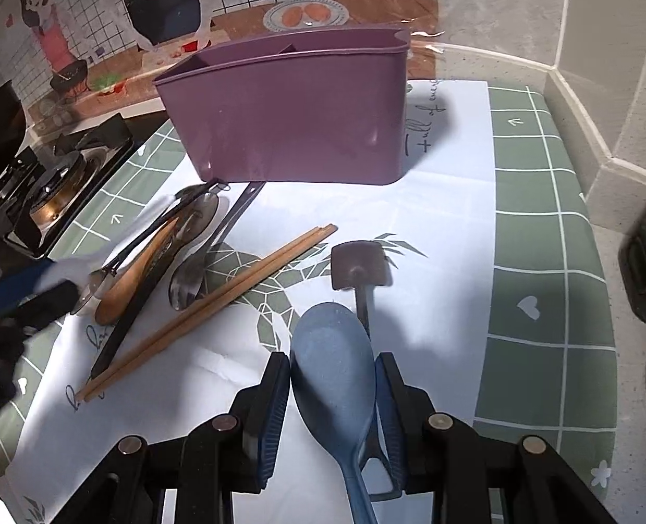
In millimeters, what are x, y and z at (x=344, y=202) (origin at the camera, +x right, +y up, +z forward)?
(15, 43, 230)

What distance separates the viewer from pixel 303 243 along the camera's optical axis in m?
0.210

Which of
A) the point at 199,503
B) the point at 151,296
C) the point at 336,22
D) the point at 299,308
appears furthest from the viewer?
the point at 336,22

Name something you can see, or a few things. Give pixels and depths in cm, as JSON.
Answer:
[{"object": "blue spoon", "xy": [333, 341], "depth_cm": 11.2}, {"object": "small dark spatula", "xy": [360, 266], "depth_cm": 19.3}, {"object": "cloth", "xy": [541, 237], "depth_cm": 17.5}]

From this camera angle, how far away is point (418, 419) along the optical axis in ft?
0.246

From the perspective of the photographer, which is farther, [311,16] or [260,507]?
[311,16]

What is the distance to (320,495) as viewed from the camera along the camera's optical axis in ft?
0.395

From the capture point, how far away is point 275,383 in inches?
3.86

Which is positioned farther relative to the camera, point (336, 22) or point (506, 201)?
point (336, 22)

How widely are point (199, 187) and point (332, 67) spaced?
0.162 m

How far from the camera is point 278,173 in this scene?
247 mm

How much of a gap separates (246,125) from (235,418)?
0.198 meters

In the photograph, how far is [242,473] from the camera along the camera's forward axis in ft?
0.197

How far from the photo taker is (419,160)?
0.247 metres

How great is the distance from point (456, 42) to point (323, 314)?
36.0 cm

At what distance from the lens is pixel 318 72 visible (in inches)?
6.68

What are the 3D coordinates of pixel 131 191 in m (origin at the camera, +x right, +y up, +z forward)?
(-0.200, 0.076, 0.287)

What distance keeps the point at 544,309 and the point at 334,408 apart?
5.31 inches
